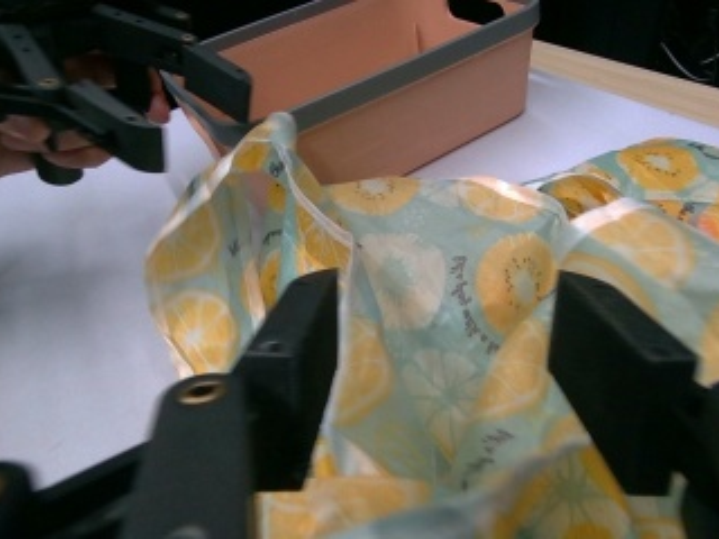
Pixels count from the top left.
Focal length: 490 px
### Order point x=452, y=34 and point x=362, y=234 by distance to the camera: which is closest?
point x=362, y=234

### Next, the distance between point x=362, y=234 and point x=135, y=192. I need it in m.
about 0.304 m

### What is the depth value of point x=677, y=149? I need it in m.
about 0.302 m

